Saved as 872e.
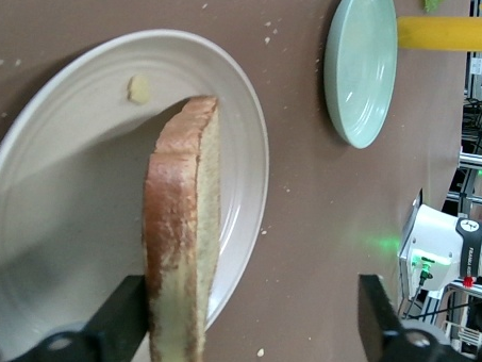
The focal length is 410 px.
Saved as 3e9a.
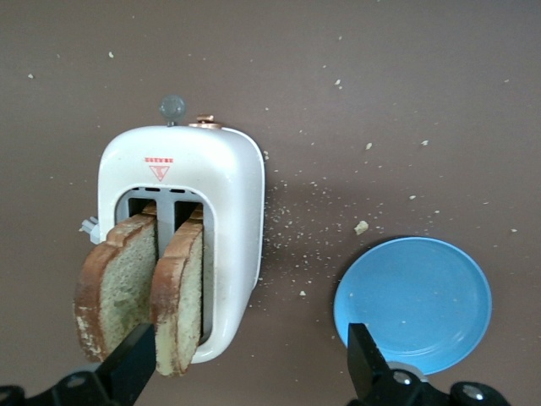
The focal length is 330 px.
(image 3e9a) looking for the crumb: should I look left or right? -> right
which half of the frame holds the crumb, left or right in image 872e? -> left
